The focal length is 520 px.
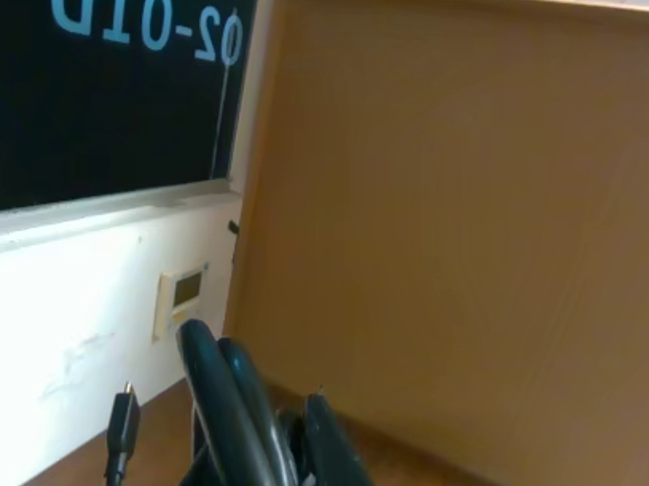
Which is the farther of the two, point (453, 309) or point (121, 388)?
point (453, 309)

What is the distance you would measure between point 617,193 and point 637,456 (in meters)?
0.426

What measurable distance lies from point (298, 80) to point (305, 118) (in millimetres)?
73

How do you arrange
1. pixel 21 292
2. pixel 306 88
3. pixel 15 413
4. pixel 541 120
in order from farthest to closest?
pixel 306 88 → pixel 541 120 → pixel 15 413 → pixel 21 292

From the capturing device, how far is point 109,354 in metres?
0.801

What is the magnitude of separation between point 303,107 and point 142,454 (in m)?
0.674

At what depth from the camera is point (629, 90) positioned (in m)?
0.781

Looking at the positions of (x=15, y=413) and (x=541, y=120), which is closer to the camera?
(x=15, y=413)

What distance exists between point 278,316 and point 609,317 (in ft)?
1.966

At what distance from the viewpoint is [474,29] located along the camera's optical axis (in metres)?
0.844

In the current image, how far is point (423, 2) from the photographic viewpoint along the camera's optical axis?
0.866 m

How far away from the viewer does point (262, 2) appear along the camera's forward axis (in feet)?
3.214

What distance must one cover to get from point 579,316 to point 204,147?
2.361ft

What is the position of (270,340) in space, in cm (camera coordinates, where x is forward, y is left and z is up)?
(110.2, 11.7, -20.7)

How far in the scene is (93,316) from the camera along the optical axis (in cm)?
74.2

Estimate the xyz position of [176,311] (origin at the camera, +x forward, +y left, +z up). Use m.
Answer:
(0.927, 0.270, -0.125)

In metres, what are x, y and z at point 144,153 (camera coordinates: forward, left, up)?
(0.834, 0.298, 0.147)

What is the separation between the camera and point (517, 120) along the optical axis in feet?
2.774

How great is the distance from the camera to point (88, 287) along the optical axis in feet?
2.342

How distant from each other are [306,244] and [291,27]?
0.414m

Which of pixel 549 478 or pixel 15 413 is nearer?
pixel 15 413

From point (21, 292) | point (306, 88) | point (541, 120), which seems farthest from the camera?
point (306, 88)

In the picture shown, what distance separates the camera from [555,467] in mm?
915
